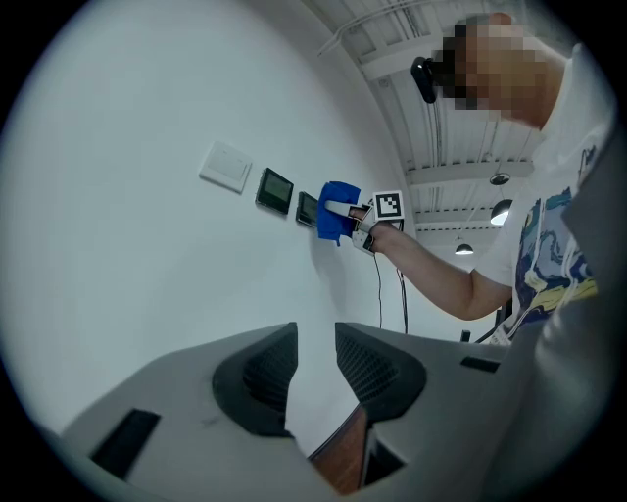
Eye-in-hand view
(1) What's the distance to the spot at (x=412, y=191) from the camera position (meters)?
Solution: Roughly 2.064 meters.
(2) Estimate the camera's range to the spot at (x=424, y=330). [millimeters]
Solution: Roughly 1517 millimeters.
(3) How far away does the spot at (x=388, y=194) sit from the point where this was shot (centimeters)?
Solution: Roughly 28.7 centimeters.
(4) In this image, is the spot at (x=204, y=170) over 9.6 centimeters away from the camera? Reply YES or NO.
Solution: YES.
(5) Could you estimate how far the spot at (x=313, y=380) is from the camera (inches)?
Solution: Roughly 15.9 inches.
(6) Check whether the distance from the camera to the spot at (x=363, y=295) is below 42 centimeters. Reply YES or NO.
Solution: NO.
